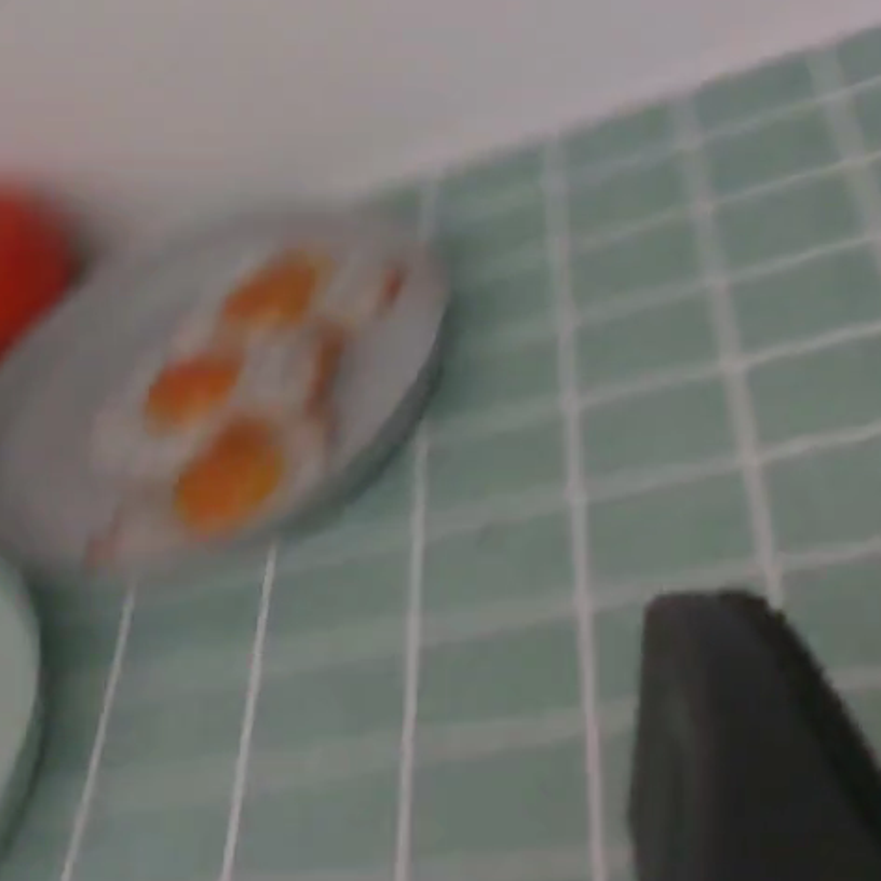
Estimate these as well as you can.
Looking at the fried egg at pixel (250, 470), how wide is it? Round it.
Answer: The fried egg at pixel (250, 470): about 2 in.
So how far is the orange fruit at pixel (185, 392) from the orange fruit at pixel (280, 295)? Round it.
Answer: That's roughly 2 in.
